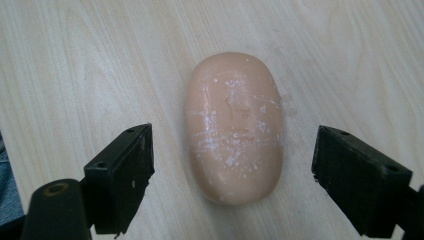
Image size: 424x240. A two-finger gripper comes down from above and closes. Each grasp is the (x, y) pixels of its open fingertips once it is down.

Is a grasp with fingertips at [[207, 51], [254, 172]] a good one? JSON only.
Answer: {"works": false, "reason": "finger_hits_object"}

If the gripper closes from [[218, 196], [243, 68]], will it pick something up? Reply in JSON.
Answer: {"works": false, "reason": "too_narrow"}

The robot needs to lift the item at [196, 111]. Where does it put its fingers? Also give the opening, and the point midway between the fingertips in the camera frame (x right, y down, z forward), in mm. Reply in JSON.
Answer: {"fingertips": [[168, 128], [293, 124]], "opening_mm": 81, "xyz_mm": [13, 4, 141]}

